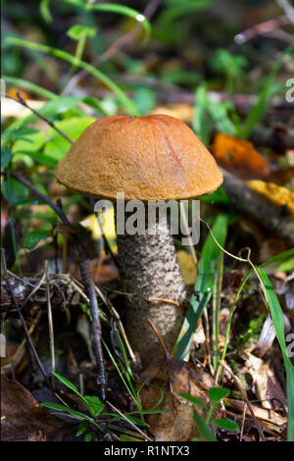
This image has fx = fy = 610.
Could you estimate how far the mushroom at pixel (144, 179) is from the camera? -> 28.2cm
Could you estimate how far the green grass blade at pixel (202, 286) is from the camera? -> 33.9cm
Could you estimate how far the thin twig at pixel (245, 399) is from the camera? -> 28.2cm
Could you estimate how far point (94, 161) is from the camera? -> 28.8cm
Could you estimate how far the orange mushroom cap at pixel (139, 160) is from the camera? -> 28.5cm
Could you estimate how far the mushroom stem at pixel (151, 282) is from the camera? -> 33.2cm
